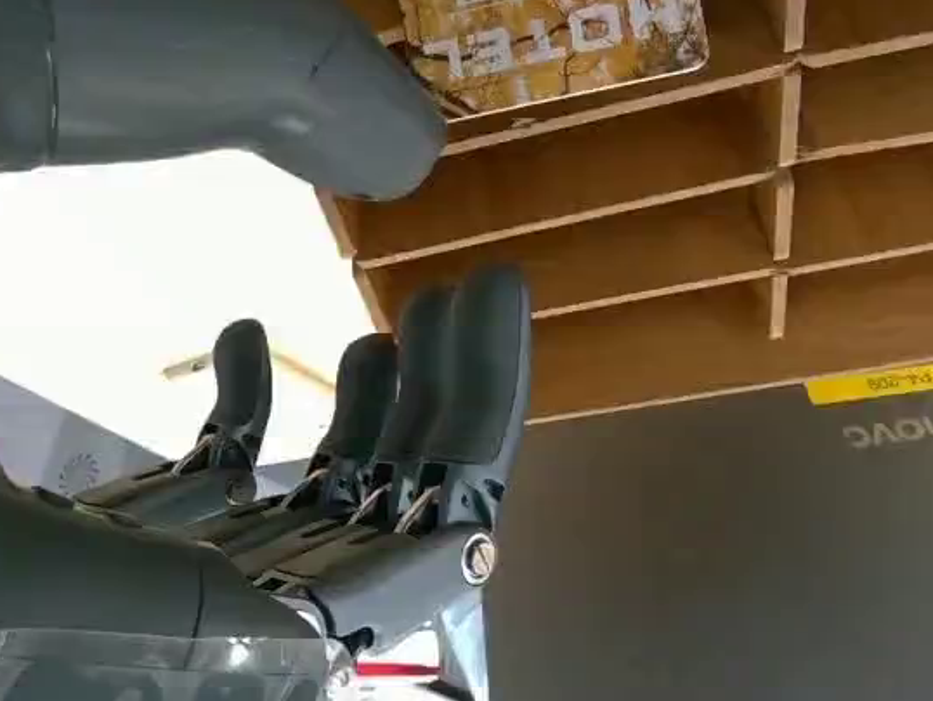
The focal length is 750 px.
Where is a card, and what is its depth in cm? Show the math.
Position in the image: (552, 25)
Endpoints: (406, 39), (706, 39)
Span in pixels = 706 - 406 = 300 px
Physical span ~ 5.6 cm
Distance = focal length * physical span / span in pixels = 750 * 5.6 / 300 = 14.0 cm
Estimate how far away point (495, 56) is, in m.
0.142
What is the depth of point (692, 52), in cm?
13.6
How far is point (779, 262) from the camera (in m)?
0.185
